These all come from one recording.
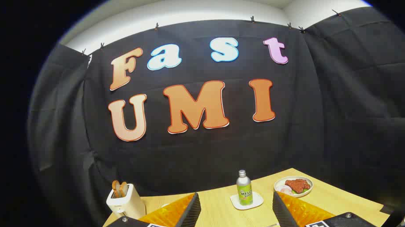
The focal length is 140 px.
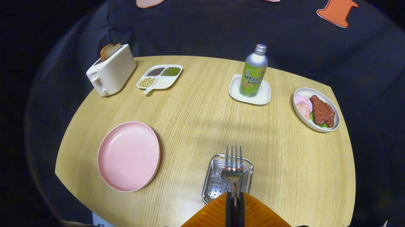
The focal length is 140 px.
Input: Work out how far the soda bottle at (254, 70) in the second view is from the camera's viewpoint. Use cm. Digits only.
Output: 33.8
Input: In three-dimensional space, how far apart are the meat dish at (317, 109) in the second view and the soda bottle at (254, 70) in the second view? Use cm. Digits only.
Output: 25.4
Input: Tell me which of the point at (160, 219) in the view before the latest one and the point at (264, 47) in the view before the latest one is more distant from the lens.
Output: point at (264, 47) in the view before the latest one
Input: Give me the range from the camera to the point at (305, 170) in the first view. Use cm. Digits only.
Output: 76.1
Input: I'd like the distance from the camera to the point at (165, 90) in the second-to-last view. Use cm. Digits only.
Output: 82.7
